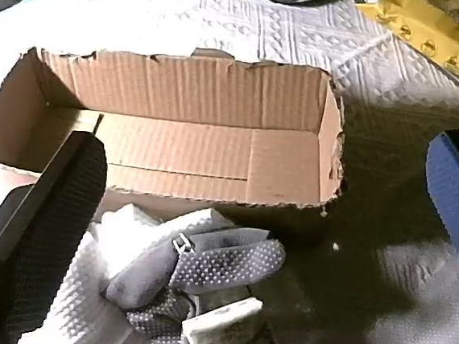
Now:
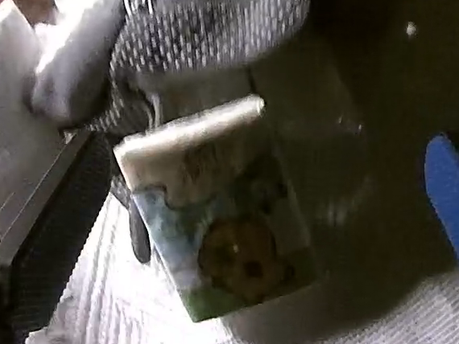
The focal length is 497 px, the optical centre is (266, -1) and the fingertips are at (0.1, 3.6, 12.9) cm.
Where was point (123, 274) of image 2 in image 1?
out of view
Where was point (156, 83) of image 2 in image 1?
[197, 290]
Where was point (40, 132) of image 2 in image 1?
[110, 312]
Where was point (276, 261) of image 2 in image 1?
out of view
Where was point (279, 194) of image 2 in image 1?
out of view
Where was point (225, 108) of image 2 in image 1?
[239, 303]
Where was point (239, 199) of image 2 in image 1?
out of view
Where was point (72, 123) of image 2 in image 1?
[135, 308]
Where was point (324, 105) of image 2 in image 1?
[288, 296]
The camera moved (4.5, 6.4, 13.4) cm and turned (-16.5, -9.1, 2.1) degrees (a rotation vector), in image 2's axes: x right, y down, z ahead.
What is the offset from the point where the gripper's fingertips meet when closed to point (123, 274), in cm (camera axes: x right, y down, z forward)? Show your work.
Same point in image 1: out of view, so can't triangulate
Depth: about 16.0 cm
Right of the camera: about -5.3 cm
Down from the camera: about 10.3 cm
From the fingertips = (right, down, depth) - fingertips = (-5.3, 10.3, 16.0) - (0.1, 3.6, 12.9) = (-5.4, 6.7, 3.1) cm
Between the fingers? no
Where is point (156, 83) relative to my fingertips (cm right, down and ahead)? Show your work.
Same point in image 1: (197, 290)
Lens distortion: noticeable, but triangulation still works here
Without the rotation = (197, 290) rotated by (16.5, 9.1, -2.1) degrees = (287, 121)
Shift in x = 287 - 156 = 131 px
Pixels from centre = 287 - 266 = 21 px
Depth = (focal length * move right - pixels from centre * move ahead) / shift = (497 * 4.5 - 21 * 13.4) / 131 = (2236.5 - 281.4) / 131 = 1955.1 / 131 = 14.9 cm
Right of the camera = (x - centre x) * depth / focal length = (156 - 266) * 14.9 / 497 = -3.3 cm
Down from the camera = (y - centre y) * depth / focal length = (83 - (-1)) * 14.9 / 497 = 2.5 cm
From the fingertips = (right, down, depth) - fingertips = (-3.3, 2.5, 14.9) - (0.1, 3.6, 12.9) = (-3.4, -1.1, 2.0) cm
Between the fingers? no
